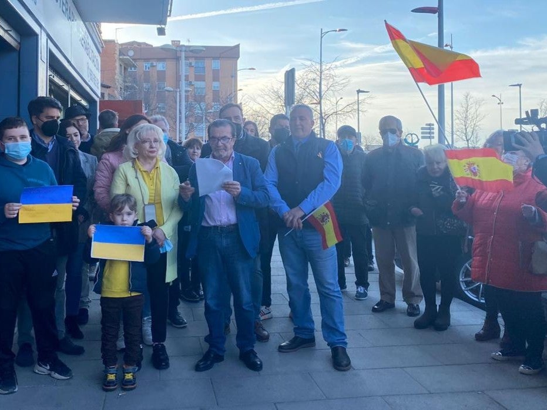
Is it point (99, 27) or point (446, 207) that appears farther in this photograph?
point (99, 27)

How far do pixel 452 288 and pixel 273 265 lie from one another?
14.0ft

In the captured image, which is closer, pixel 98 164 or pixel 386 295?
pixel 98 164

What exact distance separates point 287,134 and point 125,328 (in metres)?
2.69

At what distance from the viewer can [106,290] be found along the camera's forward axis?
4.21m

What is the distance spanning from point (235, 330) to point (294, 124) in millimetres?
2183

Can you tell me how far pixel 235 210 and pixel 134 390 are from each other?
61.6 inches

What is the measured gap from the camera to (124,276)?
4.22m

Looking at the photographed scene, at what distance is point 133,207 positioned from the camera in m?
4.25

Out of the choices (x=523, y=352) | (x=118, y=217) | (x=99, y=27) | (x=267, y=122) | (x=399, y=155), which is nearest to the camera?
(x=118, y=217)

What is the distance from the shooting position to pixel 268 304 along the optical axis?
6330 millimetres

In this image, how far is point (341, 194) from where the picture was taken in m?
6.96

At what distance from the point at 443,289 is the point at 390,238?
0.91 m

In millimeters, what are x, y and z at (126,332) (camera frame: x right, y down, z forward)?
(-1109, 961, 4265)

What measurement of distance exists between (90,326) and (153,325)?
150 centimetres

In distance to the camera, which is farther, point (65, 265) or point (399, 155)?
point (399, 155)

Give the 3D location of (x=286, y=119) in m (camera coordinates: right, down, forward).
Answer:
(0.15, -1.02, 6.85)

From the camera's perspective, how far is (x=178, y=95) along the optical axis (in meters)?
33.9

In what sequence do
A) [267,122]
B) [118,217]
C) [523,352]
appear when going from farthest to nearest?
[267,122] → [523,352] → [118,217]

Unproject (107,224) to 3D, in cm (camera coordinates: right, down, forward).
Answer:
(-128, 15, 436)

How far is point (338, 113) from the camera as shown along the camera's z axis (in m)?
30.7

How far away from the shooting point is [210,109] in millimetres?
50744

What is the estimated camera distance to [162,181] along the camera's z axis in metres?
4.54
